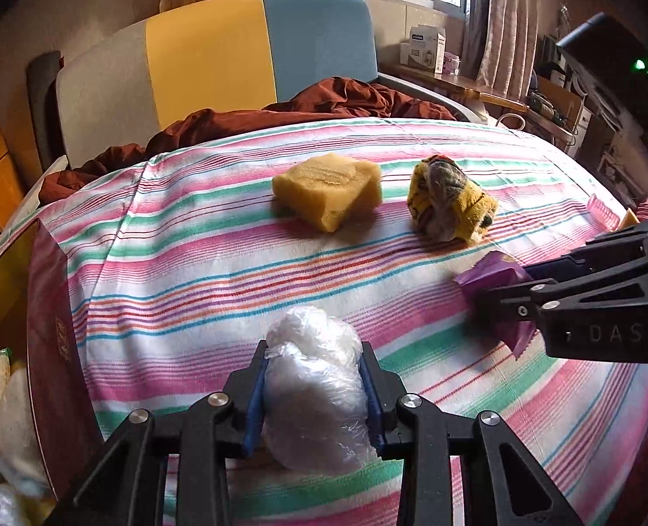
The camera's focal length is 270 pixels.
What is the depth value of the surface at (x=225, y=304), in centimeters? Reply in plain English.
The surface at (x=225, y=304) lies at roughly 14.2 centimeters from the camera.
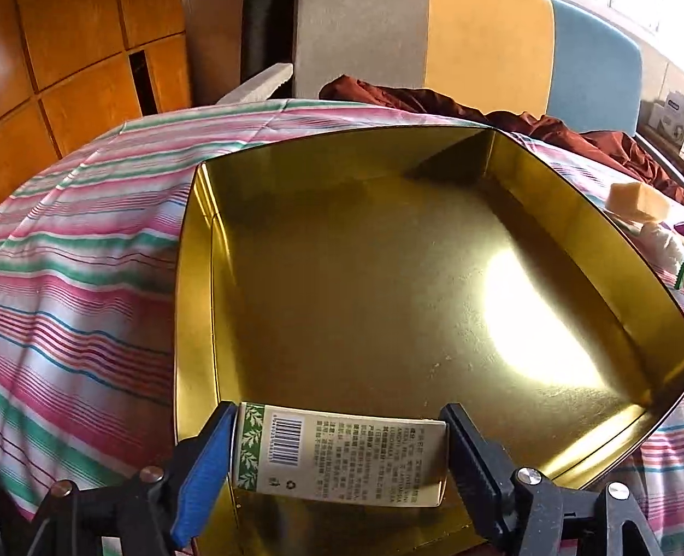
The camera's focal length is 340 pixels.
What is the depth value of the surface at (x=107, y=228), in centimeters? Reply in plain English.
The surface at (x=107, y=228) lies at roughly 27.3 centimeters from the camera.
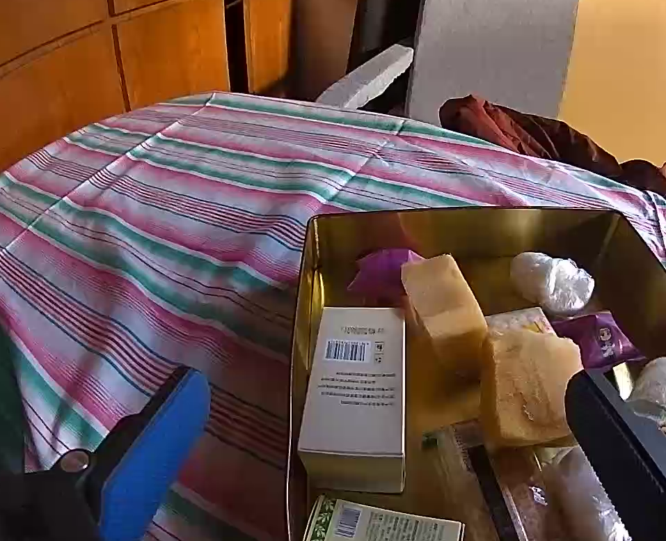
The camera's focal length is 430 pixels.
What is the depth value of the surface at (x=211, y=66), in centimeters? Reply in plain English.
The surface at (x=211, y=66) lies at roughly 99.6 centimeters from the camera.
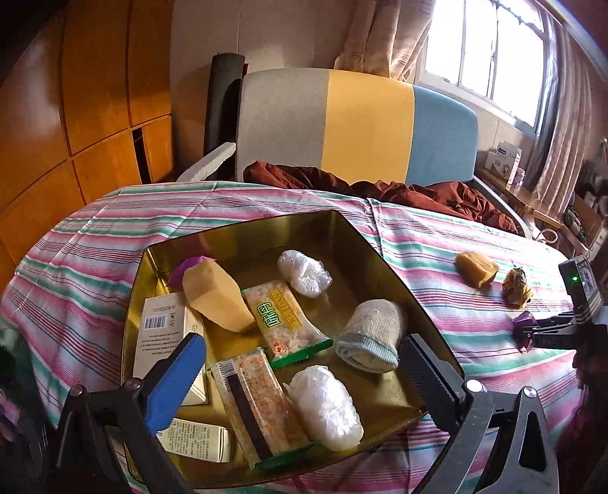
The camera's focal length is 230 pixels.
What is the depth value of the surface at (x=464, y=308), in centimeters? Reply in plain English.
The surface at (x=464, y=308) lies at roughly 26.4 centimeters from the camera.
